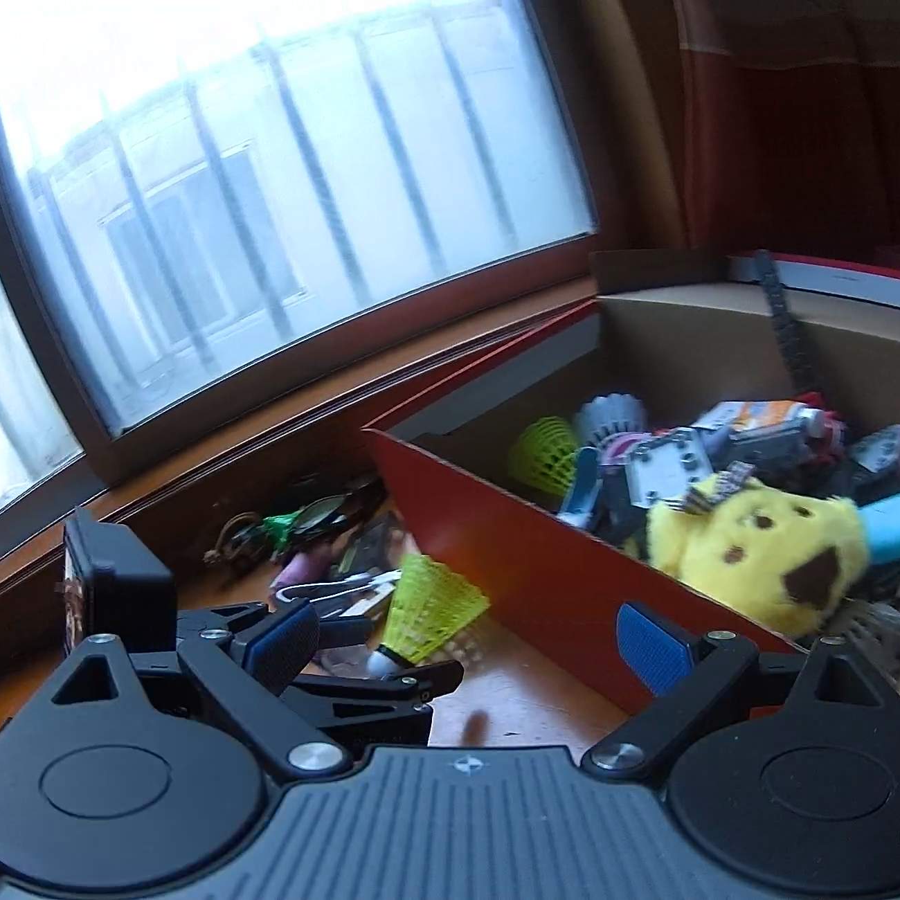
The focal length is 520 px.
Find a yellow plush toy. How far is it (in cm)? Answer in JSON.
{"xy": [777, 557], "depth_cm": 16.2}
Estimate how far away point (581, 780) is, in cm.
5.3
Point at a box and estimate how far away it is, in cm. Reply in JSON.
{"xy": [685, 348], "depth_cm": 37.8}
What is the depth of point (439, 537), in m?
0.325
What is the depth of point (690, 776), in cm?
5.0
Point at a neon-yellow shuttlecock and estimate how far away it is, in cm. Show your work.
Position in the image: (542, 454)
Edge pixels: (534, 487), (557, 417)
Apparent size = sqrt((557 - 534)^2 + (487 - 417)^2) = 74 px
Physical size ≈ 5.9 cm
Depth = focal length * physical size / apparent size = 520 * 5.9 / 74 = 41.5 cm
